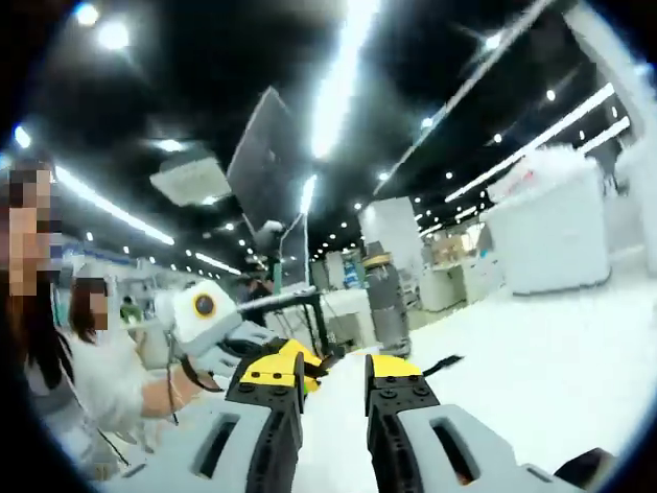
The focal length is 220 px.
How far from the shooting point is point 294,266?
2.524ft

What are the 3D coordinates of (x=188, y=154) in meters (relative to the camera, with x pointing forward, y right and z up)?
(2.162, -1.750, 1.139)

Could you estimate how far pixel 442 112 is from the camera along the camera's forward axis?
2365 mm

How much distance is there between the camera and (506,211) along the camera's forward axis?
18.56 inches

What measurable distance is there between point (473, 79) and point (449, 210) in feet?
13.52

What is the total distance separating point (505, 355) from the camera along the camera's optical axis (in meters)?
0.24

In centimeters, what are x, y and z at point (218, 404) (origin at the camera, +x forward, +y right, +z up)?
(5.2, -3.7, -5.2)

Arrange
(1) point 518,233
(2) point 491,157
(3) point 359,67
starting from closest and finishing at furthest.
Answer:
(1) point 518,233, (3) point 359,67, (2) point 491,157

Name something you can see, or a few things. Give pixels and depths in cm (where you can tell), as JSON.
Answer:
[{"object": "grey bottle", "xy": [386, 304], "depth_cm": 40.6}, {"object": "black Velcro strap", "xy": [444, 362], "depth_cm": 30.8}, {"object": "desktop", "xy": [559, 351]}]

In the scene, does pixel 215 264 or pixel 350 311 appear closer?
pixel 350 311

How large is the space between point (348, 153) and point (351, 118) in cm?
81.1

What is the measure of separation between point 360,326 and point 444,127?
11.246 ft

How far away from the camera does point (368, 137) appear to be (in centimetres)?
316.2

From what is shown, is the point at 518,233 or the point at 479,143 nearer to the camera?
the point at 518,233

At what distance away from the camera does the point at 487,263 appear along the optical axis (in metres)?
2.22

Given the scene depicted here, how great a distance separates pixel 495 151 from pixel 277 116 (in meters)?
5.17

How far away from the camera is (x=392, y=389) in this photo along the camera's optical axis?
68mm

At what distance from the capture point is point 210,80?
1497mm
